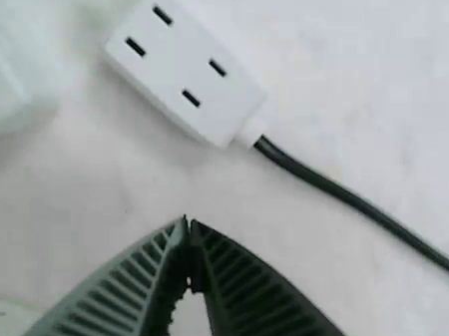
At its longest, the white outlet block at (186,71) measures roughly 58 millimetres.
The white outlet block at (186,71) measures 28 millimetres across.
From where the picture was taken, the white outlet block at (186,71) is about 136 millimetres away.
